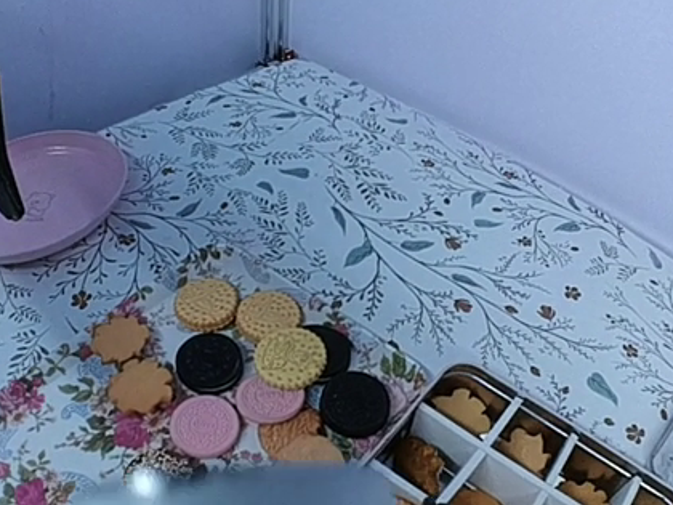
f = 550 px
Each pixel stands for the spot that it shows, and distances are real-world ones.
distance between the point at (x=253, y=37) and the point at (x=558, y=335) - 61.6 cm
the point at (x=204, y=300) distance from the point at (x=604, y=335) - 32.5 cm
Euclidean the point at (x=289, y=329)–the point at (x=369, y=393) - 7.1 cm
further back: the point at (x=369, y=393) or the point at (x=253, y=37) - The point at (x=253, y=37)
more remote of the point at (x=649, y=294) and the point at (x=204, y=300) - The point at (x=649, y=294)
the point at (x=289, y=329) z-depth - 37.1 cm
